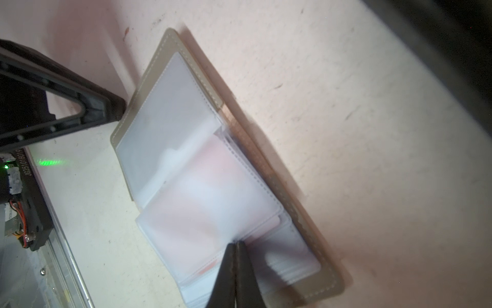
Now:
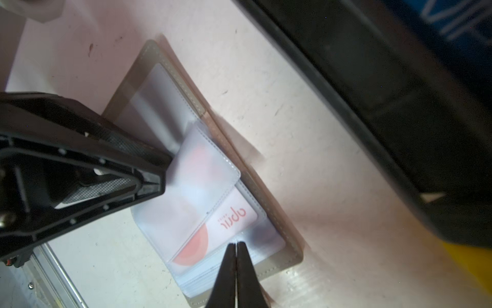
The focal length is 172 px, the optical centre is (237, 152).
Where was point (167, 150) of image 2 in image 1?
moved
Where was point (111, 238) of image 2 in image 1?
[125, 238]
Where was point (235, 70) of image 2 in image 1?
[295, 60]
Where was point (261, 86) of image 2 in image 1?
[330, 80]
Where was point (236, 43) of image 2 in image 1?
[301, 25]
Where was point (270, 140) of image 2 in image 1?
[334, 150]
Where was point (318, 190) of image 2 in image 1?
[399, 226]
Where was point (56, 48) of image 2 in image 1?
[92, 32]
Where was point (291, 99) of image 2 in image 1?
[373, 100]
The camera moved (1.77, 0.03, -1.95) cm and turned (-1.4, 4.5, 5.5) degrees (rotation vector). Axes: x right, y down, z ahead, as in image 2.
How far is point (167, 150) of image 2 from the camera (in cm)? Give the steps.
In image 1: it moved, so can't triangulate
Depth by eye ~ 12.5 cm
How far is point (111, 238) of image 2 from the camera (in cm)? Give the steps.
In image 1: (125, 238)
Lens distortion: small, but non-square pixels can throw off triangulation
Depth by eye ~ 16.8 cm
